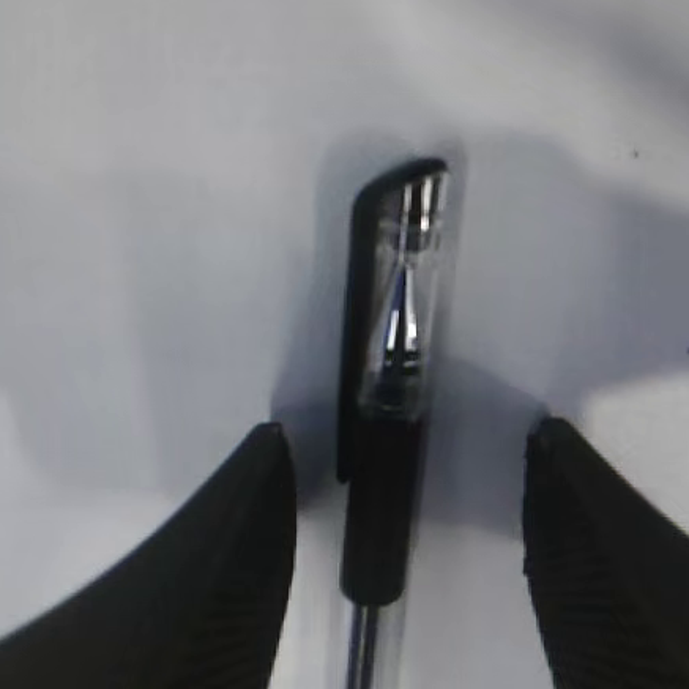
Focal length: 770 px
1. Teleop question: on the wrist feed, do I drive up or down to aim at the pen seen at column 396, row 342? Answer in a sentence.
Head up to aim at the pen seen at column 396, row 342.
2. What's the lateral misalignment of the pen seen at column 396, row 342 relative to the jaws, in cm? Tell me briefly.
Roughly 0.1 cm left.
